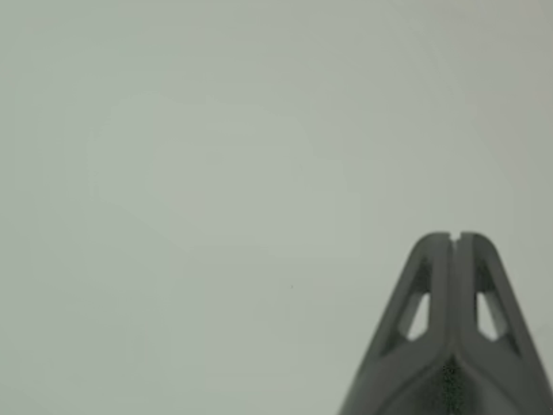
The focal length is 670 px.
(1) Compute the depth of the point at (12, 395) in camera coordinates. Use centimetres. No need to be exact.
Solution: Roughly 80 centimetres from the viewpoint.
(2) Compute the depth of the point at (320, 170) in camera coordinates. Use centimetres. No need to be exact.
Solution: Roughly 61 centimetres from the viewpoint.
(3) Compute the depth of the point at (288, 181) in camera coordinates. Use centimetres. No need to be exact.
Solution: Roughly 62 centimetres from the viewpoint.
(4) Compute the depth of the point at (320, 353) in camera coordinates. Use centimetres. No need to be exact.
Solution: Roughly 70 centimetres from the viewpoint.
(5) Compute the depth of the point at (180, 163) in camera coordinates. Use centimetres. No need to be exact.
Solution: Roughly 63 centimetres from the viewpoint.
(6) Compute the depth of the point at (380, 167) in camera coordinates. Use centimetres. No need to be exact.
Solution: Roughly 59 centimetres from the viewpoint.
